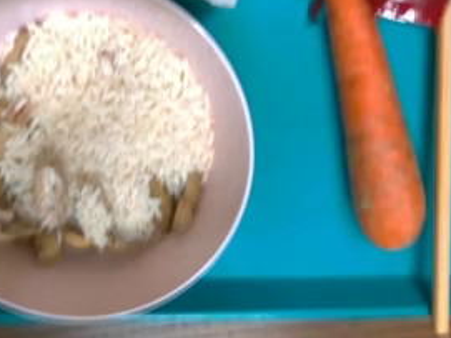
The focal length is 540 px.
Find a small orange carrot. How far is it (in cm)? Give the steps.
Location: (383, 164)
Edges: (340, 99), (396, 88)
Apparent span = √((396 - 340)² + (99 - 88)²) = 57 px
Actual span ≈ 2.2 cm
Depth = focal length × actual span / apparent span = 540 × 2.2 / 57 = 20.8 cm
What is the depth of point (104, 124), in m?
0.20
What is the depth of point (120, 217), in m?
0.21
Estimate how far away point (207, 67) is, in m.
0.19
